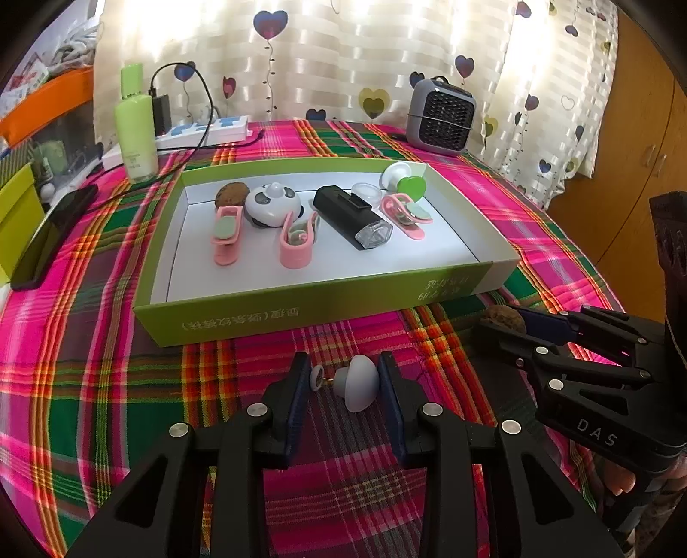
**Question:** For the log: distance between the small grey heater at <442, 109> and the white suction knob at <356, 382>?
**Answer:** About 17.1 in apart.

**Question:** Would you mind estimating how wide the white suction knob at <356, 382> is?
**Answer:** Close to 0.7 in.

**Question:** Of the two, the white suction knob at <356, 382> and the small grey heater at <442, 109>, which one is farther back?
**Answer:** the small grey heater

